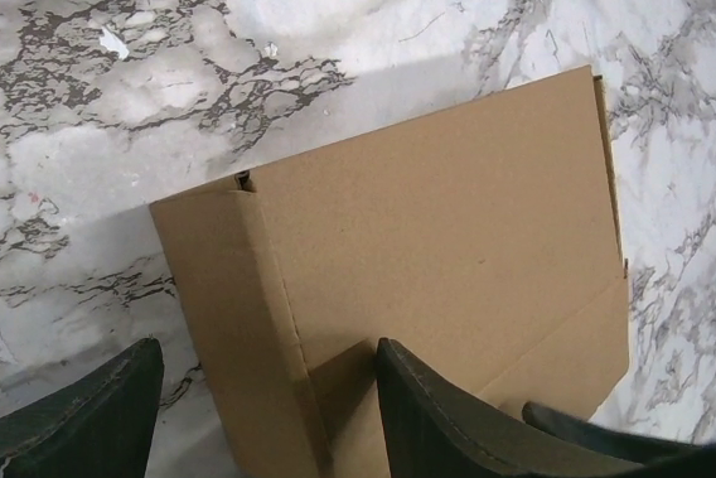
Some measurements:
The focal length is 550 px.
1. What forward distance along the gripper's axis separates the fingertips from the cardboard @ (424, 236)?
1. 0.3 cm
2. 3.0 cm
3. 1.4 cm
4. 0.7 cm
2
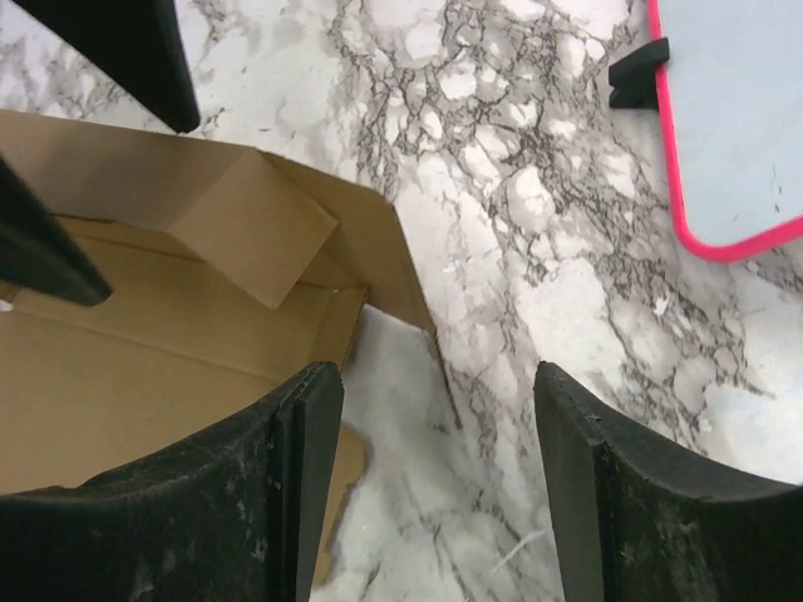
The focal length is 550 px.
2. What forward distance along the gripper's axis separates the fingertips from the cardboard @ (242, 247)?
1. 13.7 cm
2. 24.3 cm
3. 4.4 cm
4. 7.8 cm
3
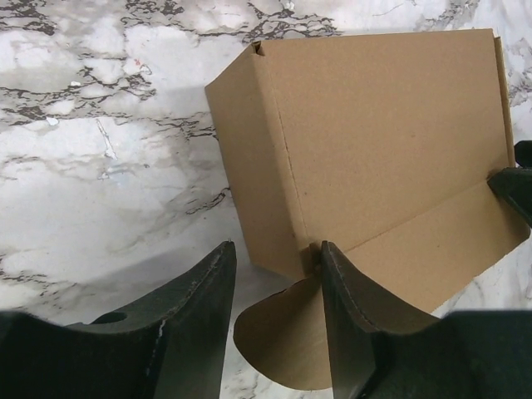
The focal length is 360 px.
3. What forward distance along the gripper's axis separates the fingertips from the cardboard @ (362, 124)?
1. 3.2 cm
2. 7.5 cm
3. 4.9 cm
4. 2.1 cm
3
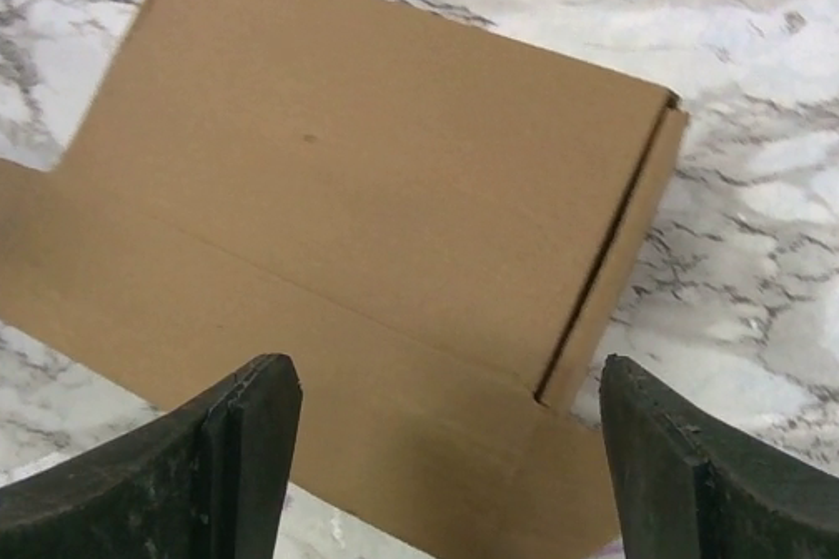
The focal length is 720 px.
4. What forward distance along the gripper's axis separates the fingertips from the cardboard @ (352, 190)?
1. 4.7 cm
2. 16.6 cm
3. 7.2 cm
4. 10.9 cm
3
